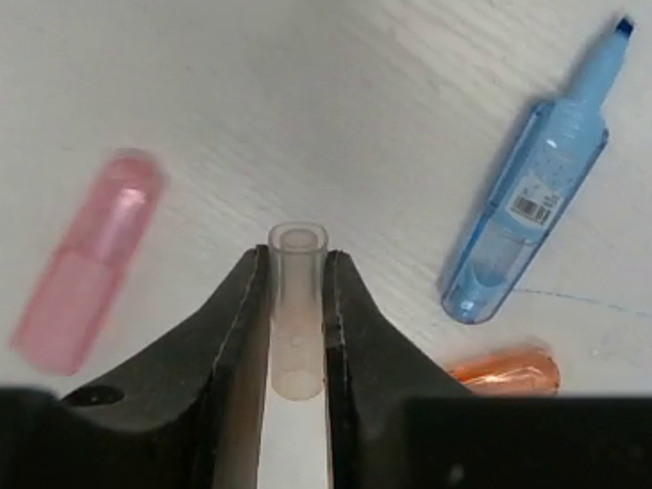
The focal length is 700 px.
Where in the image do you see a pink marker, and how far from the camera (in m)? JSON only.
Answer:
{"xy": [86, 263], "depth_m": 0.245}

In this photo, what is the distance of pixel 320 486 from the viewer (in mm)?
287

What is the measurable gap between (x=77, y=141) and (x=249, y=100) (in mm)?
62

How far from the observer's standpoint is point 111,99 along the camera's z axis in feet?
0.778

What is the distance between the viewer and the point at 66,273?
0.247 m

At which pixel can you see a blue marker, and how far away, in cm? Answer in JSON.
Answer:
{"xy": [531, 197], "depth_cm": 23.5}

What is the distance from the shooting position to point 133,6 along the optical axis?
0.745ft

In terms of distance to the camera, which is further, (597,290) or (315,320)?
(597,290)

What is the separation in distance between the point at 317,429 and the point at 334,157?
4.25 inches

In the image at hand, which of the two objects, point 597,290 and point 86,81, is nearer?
point 86,81

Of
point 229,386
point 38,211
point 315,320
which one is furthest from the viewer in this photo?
point 38,211

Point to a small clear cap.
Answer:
[299,302]

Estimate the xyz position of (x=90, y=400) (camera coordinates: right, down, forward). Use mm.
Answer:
(-25, 16, 74)

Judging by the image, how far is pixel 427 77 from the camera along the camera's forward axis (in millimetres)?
235

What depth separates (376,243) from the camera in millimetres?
254

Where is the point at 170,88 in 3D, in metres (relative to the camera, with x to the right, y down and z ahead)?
(-0.053, -0.054, 0.236)

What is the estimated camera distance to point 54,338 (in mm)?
254

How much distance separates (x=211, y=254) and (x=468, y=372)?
10.5 cm

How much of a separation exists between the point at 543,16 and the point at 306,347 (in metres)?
0.146

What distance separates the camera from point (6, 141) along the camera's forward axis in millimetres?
242
